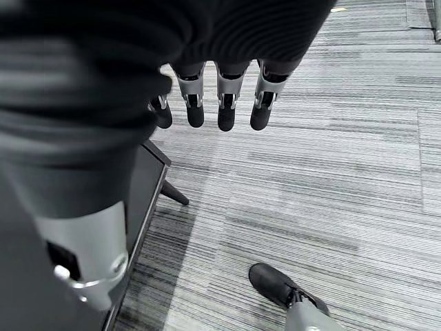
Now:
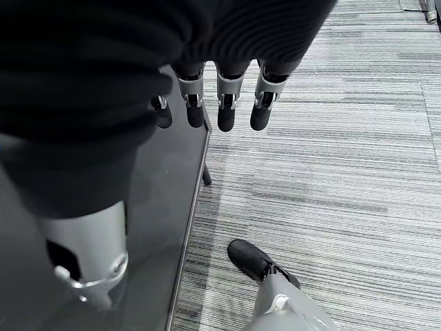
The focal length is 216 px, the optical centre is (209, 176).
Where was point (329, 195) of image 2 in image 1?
[300, 227]
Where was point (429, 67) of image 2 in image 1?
[430, 93]
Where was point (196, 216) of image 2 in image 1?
[170, 235]
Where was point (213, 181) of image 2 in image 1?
[190, 201]
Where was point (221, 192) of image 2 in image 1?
[197, 213]
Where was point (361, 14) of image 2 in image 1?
[362, 32]
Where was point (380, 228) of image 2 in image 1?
[347, 267]
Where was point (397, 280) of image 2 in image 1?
[359, 325]
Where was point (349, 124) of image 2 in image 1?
[331, 153]
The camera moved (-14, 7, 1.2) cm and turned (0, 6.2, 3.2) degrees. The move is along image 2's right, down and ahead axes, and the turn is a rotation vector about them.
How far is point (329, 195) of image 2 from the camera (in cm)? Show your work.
Same point in image 1: (300, 227)
Lens distortion: small
With the camera's turn undone = (300, 227) rotated by (0, -6.2, -3.2) degrees = (276, 221)
Shift in x = 276 - 329 = -53 px
Pixels from centre = 276 - 209 = 67 px
Depth = (focal length × move right - pixels from centre × move ahead) / shift = (216 × (-14) - 67 × 1.2) / (-53) = (-3024 - 80.4) / (-53) = -3104.4 / (-53) = 58.6 cm
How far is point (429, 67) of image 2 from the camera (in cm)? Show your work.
Same point in image 1: (430, 93)
Lens distortion: too large to triangulate
Estimated depth ≈ 66.7 cm
